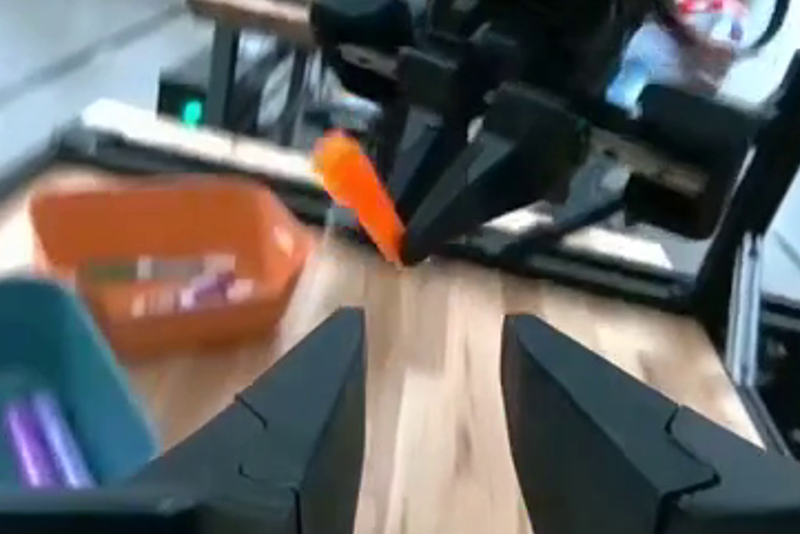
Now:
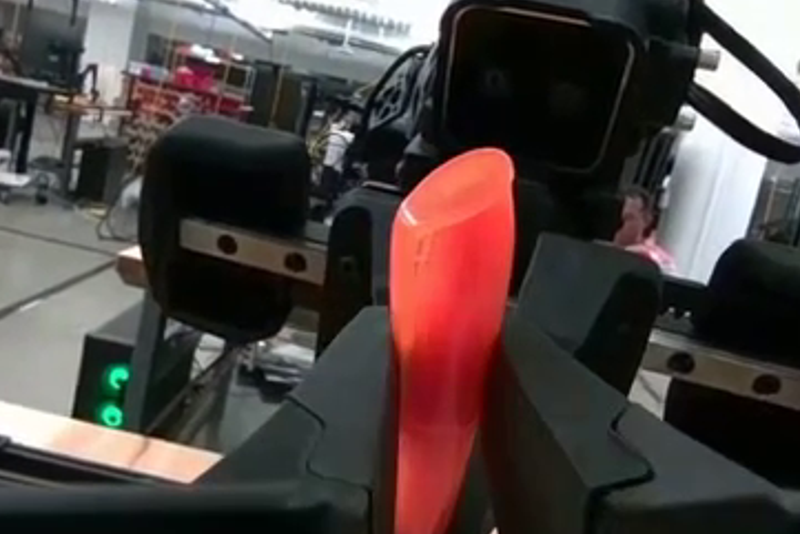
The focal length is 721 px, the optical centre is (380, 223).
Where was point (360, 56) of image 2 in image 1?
out of view
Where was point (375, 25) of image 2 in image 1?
out of view
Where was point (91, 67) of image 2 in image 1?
out of view
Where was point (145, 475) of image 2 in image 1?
[239, 163]
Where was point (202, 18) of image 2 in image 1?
out of view
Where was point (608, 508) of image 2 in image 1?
on the gripper
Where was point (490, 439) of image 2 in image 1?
on the gripper
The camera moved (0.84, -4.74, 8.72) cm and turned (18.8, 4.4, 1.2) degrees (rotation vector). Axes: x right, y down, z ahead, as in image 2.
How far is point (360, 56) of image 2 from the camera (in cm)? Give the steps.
Match in image 1: out of view, so can't triangulate
Depth ≈ 528.3 cm
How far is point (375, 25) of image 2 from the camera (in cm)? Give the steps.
Match in image 1: out of view, so can't triangulate
Depth ≈ 524.7 cm
